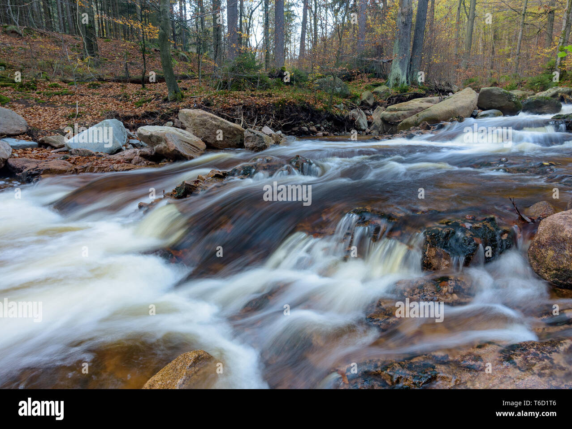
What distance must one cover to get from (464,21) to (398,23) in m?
23.4

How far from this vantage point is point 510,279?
135 inches

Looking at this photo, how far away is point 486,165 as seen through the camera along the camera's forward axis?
7018mm

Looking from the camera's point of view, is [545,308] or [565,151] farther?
[565,151]

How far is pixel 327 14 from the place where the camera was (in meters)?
20.1

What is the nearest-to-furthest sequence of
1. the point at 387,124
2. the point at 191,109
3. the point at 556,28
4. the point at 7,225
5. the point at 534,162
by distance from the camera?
the point at 7,225 < the point at 534,162 < the point at 191,109 < the point at 387,124 < the point at 556,28

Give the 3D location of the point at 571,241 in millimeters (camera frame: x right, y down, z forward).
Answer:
(2568, 246, 3007)

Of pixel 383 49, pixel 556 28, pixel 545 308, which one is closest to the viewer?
pixel 545 308

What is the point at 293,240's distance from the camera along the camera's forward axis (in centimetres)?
468

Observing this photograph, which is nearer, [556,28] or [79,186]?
[79,186]

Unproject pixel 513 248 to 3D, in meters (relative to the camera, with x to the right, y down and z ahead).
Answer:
(2.52, 0.37, 3.71)

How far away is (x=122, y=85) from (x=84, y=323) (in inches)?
668

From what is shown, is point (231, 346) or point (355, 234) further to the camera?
point (355, 234)

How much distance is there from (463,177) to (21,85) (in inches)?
705

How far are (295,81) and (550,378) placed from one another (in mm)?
15096

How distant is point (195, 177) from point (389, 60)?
14.8 m

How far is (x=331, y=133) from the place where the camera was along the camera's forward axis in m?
13.4

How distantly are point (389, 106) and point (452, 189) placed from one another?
9.52m

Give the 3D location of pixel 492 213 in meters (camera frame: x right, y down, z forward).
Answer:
(2.61, -0.02, 4.22)

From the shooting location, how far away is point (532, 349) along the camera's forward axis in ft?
7.54

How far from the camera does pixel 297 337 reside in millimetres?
3078

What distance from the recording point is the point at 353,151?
30.2 feet

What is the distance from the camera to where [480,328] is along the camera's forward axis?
111 inches
